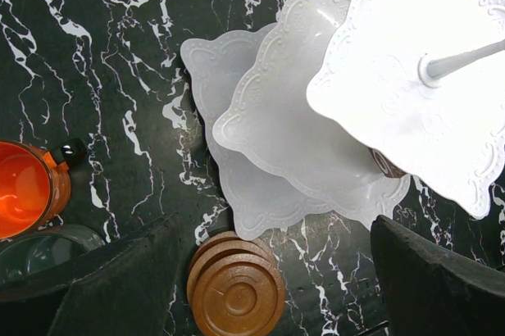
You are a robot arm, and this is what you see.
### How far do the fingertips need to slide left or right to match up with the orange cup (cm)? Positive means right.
-28.3

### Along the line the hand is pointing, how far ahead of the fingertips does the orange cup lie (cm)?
14.6

